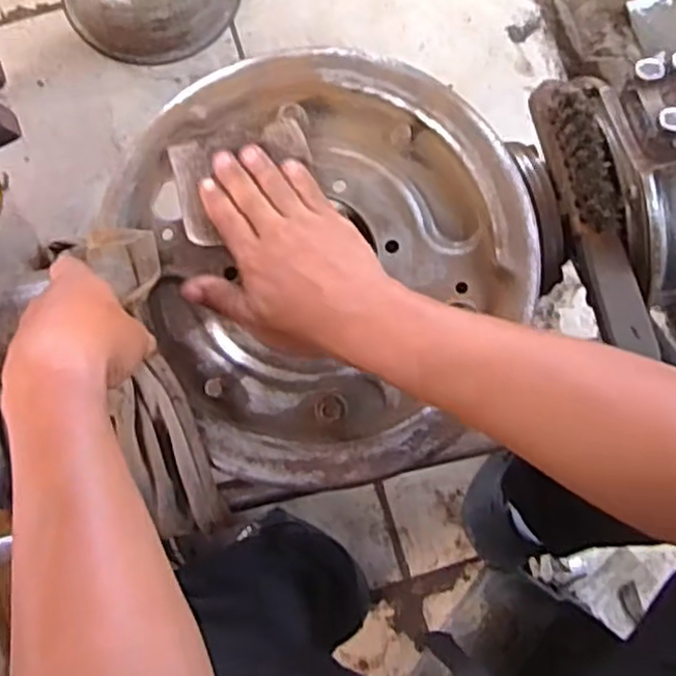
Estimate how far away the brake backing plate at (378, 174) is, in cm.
48.1
